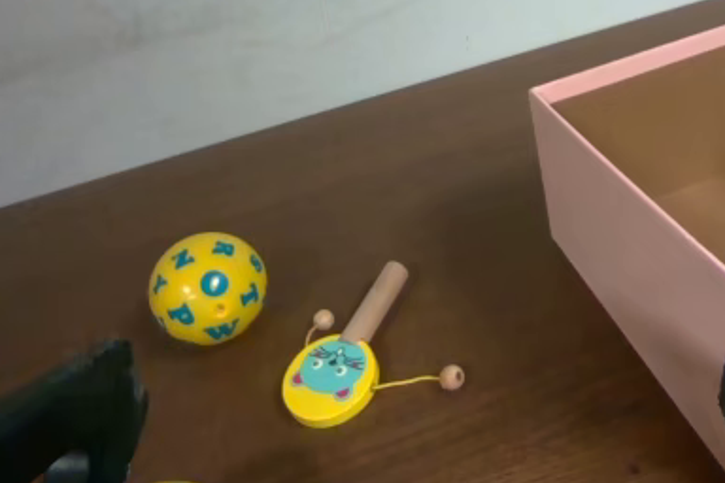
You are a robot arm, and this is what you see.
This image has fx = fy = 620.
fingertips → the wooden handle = 25.6 centimeters
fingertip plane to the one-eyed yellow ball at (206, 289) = 19.0 centimeters
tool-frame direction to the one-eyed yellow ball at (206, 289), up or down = Down
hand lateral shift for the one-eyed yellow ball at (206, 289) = Left by 12.4 centimeters
